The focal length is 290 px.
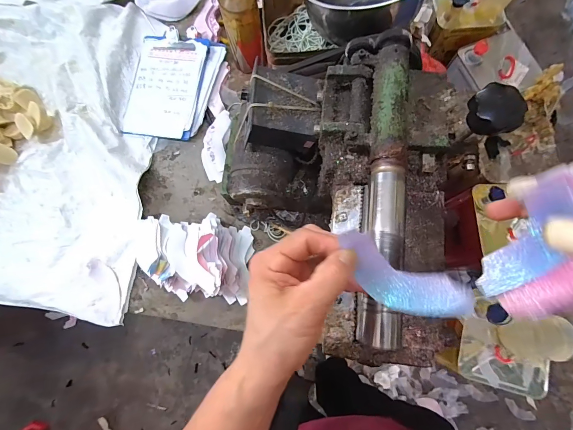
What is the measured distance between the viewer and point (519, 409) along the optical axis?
1.08 meters

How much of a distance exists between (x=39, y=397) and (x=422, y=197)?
1577mm

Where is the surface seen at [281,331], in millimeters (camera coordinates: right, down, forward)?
(-3, 76, 193)

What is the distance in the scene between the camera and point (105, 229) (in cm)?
55.2

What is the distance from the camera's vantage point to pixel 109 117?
0.59 metres

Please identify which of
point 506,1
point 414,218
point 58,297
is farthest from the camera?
point 506,1

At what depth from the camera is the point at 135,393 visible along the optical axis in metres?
1.20

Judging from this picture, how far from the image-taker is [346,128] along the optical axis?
0.32 m

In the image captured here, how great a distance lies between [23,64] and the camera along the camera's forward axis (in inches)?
24.89

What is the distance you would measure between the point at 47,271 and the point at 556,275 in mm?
715

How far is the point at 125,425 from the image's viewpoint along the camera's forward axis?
113.4 centimetres

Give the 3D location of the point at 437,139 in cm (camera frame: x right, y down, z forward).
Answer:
(15.6, -7.8, 30.3)

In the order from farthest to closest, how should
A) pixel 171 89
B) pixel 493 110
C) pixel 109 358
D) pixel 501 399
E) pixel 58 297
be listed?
pixel 109 358
pixel 501 399
pixel 171 89
pixel 58 297
pixel 493 110

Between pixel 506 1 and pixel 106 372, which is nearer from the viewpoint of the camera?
pixel 506 1

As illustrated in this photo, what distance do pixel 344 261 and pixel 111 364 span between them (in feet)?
4.49

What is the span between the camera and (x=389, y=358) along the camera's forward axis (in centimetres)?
29.1

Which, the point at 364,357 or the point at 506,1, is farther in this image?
the point at 506,1

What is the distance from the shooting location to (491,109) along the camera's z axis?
23.6 cm

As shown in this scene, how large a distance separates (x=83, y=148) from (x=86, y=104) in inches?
3.80

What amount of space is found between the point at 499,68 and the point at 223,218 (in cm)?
110.7

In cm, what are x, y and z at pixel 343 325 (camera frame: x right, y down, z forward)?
(5.8, 11.3, 30.0)

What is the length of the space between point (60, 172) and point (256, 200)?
445mm

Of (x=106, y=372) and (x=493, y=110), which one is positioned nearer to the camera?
(x=493, y=110)
